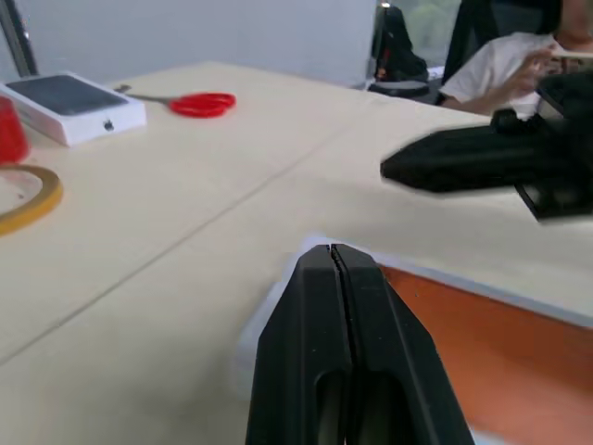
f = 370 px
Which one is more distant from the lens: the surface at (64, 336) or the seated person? The seated person
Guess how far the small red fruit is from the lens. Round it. Not in the image
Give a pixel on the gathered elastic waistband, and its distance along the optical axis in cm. Not in view
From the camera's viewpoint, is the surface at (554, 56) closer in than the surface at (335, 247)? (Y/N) N
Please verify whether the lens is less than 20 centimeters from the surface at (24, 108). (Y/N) N
